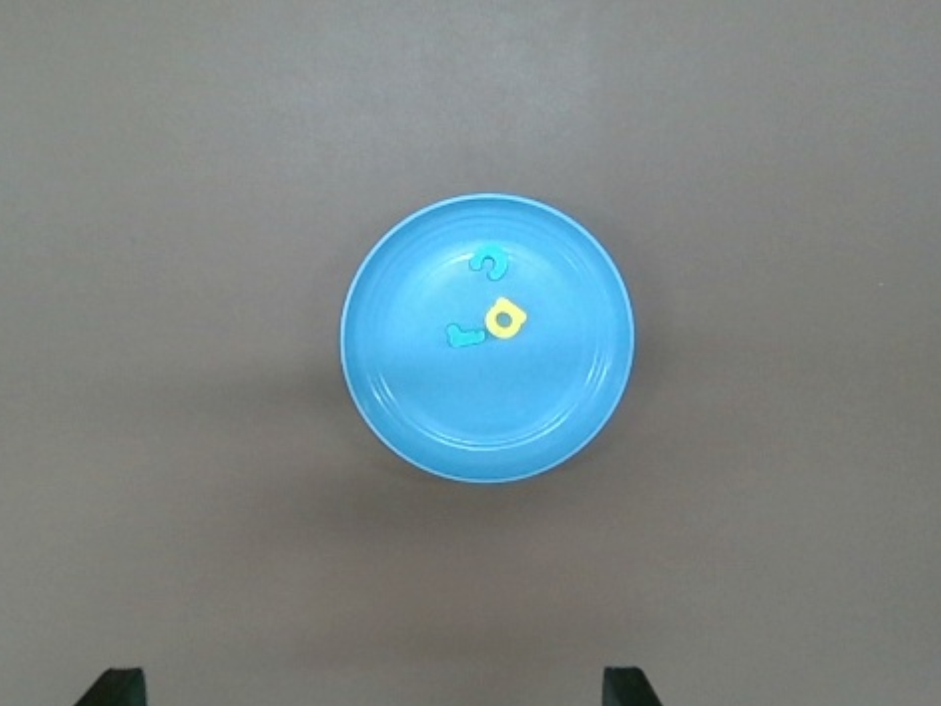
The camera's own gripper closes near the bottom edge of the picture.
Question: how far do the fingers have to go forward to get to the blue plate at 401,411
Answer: 0.384 m

